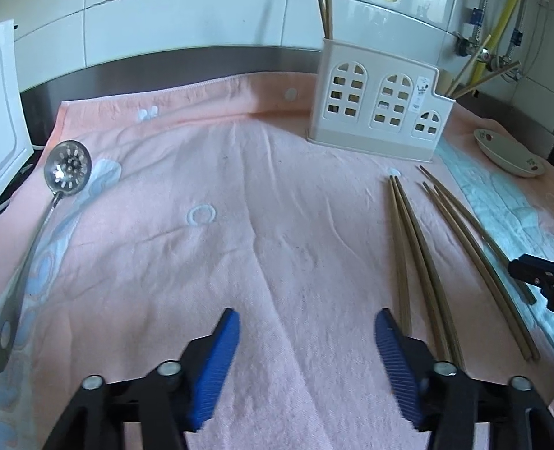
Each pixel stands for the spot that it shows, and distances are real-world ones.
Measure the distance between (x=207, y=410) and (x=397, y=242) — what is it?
206 mm

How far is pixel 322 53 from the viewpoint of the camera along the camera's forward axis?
0.944ft

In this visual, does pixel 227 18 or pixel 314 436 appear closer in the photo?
pixel 314 436

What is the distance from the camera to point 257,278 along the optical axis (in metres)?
0.190

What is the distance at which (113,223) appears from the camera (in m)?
0.218

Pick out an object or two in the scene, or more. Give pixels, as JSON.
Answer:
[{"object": "slotted metal spoon", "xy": [68, 168]}]

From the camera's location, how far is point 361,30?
385 mm

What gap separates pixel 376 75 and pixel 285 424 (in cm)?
35.1

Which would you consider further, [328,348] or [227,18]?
[227,18]

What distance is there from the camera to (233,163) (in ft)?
0.991

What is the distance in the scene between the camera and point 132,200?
9.54 inches

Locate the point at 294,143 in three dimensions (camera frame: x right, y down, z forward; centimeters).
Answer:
(2.1, -10.7, 35.3)

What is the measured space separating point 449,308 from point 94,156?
423 millimetres

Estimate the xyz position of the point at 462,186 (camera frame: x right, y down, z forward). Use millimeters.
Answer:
(259, -59, 326)

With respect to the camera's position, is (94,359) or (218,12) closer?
(94,359)

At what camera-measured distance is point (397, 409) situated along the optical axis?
0.123 meters

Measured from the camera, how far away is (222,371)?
8.8cm

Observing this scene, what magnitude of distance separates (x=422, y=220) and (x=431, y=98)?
0.581ft
